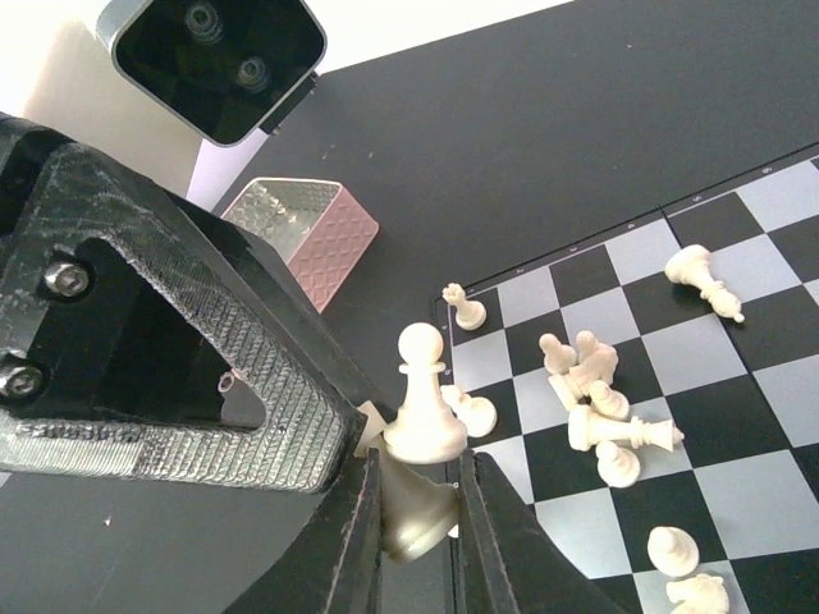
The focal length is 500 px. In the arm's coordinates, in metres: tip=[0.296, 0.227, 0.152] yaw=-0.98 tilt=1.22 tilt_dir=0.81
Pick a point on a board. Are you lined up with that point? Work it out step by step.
Board: pixel (755, 486)
Going straight down, the gripper lands at: (418, 482)
Offset right in the image ≈ 0.061 m
Offset up in the image ≈ 0.030 m
Image right, in the arm's axes = (cos(yaw), sin(yaw)) = (cos(-0.98), sin(-0.98)) = (0.557, -0.830)
Image up, in the arm's axes = (-sin(yaw), cos(yaw)) = (0.830, 0.557)
Move = offset right * image right + offset up * image up = 0.061 * (0.557, -0.830) + 0.030 * (0.830, 0.557) = (0.059, -0.034) m
Goal = tip + move = (0.296, 0.227) + (0.059, -0.034) = (0.355, 0.193) m
Length of the move = sqrt(0.059^2 + (-0.034)^2) = 0.068 m
Lined up (within 0.02 m)? 0.068 >= 0.02, so no
